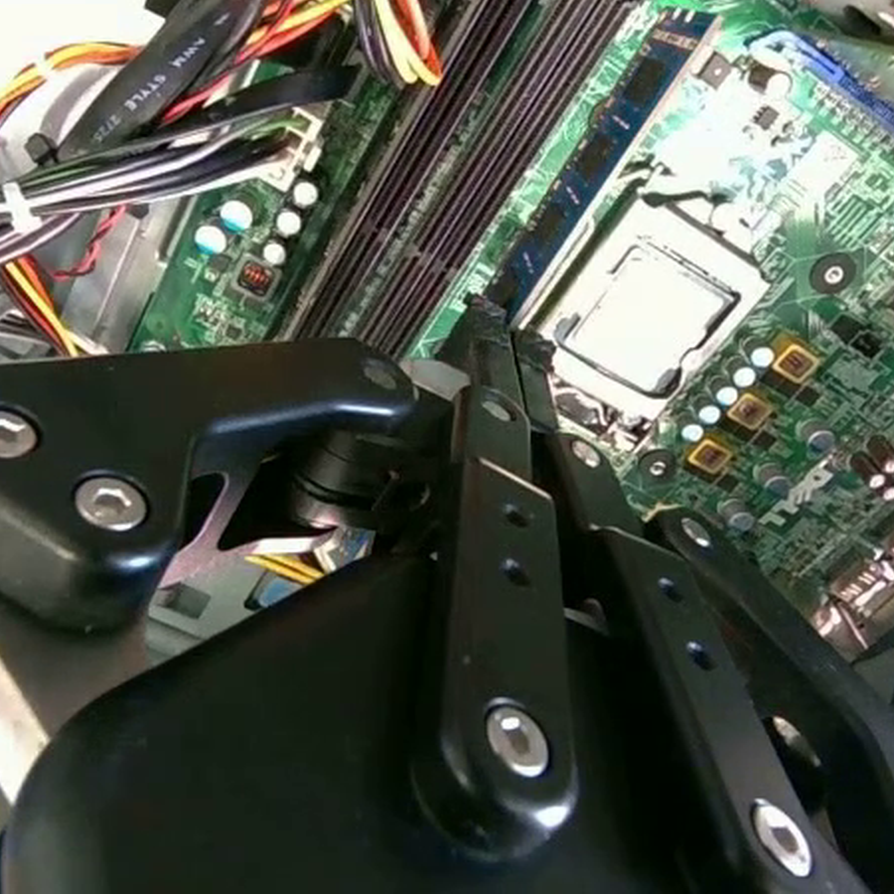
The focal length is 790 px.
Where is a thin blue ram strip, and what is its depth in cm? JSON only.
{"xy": [684, 30], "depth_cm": 17.8}
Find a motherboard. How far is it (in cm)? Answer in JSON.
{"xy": [777, 227], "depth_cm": 20.4}
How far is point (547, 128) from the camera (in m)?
0.190
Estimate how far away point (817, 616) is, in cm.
27.2
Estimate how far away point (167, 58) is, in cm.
12.9
